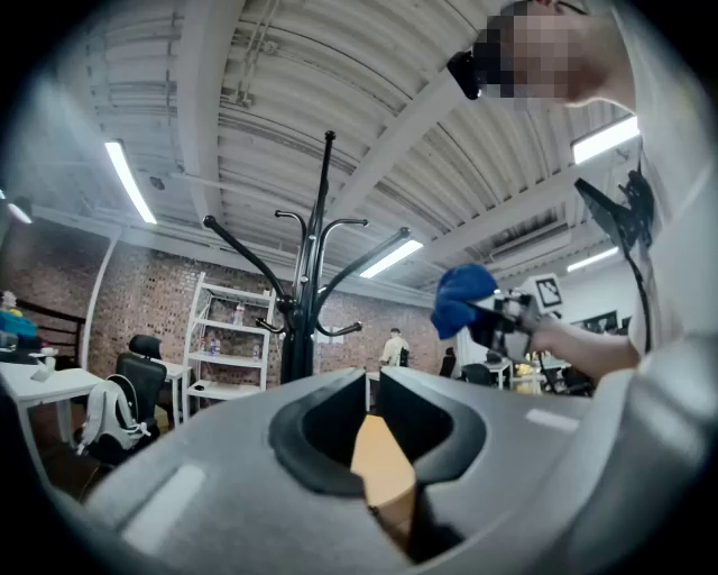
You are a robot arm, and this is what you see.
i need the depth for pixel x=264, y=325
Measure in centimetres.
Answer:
30.6cm
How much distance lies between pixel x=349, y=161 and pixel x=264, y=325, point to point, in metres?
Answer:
1.625m
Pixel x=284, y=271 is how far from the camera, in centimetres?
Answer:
262.4cm
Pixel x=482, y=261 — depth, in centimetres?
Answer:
282.9cm
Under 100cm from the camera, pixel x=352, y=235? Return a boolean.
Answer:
False
